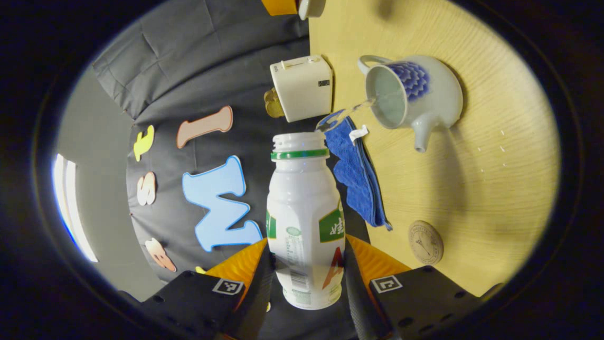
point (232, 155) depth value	575 mm.
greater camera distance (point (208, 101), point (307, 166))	Point (208, 101).
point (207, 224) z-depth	544 mm.
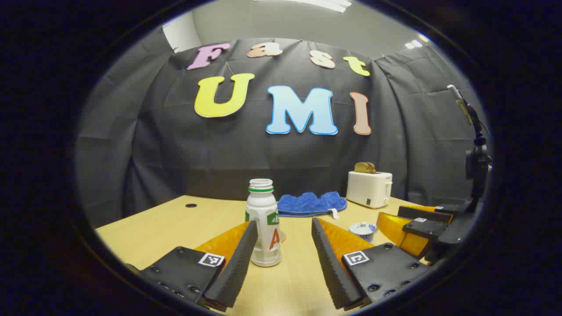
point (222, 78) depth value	642 mm.
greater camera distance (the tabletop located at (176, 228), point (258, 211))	The tabletop located at (176, 228).
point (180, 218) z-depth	384 mm.
